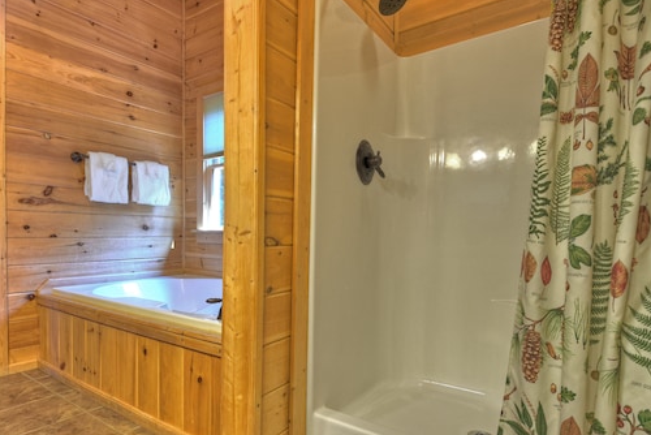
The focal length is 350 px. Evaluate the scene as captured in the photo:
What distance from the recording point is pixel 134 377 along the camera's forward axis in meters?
1.64

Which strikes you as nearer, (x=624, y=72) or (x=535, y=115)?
(x=624, y=72)

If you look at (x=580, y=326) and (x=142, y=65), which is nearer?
(x=580, y=326)

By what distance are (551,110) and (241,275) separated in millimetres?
1047

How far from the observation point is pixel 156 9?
3.04 m

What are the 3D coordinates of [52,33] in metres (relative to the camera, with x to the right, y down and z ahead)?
(-1.84, -1.24, 2.39)

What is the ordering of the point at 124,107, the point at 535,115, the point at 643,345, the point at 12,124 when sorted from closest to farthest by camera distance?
1. the point at 643,345
2. the point at 535,115
3. the point at 12,124
4. the point at 124,107

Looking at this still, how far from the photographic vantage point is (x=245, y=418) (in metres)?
1.17

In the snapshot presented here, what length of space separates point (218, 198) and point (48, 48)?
1510 mm

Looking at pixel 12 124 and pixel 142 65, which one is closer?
pixel 12 124

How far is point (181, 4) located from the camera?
128 inches

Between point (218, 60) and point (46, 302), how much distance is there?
7.22 feet

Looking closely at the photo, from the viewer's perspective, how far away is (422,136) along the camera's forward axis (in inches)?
78.7

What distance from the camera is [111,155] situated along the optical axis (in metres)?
2.63

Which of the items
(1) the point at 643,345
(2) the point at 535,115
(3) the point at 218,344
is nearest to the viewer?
(1) the point at 643,345

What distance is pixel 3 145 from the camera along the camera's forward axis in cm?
213

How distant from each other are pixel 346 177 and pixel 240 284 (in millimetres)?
679

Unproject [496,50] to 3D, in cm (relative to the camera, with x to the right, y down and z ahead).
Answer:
(86, -84, 181)

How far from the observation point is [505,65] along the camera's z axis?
5.85 ft

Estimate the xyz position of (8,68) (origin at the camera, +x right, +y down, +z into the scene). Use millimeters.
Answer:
(-1939, -910, 2164)

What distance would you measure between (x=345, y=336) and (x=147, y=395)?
3.09 ft

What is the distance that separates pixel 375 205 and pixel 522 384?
1.01m

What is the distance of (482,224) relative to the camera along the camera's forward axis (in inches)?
72.4
